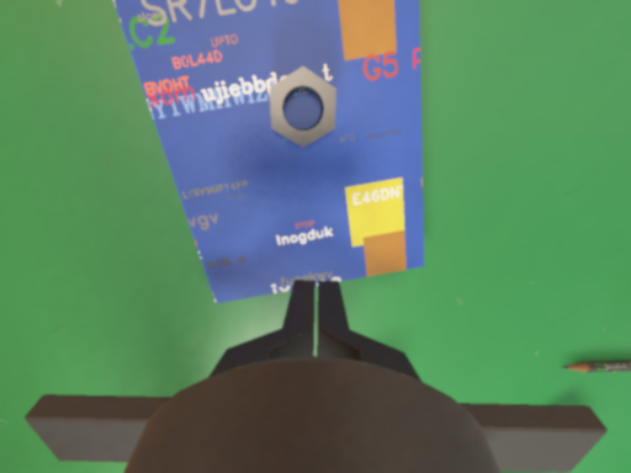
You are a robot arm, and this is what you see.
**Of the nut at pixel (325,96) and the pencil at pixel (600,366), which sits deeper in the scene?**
the pencil

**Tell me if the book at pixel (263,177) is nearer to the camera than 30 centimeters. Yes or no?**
yes

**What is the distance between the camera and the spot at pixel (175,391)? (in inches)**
9.8 inches

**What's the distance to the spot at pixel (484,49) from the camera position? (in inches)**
6.8 inches

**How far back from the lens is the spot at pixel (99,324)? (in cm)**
21.9 centimeters

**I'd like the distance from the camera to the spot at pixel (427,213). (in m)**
0.208 meters

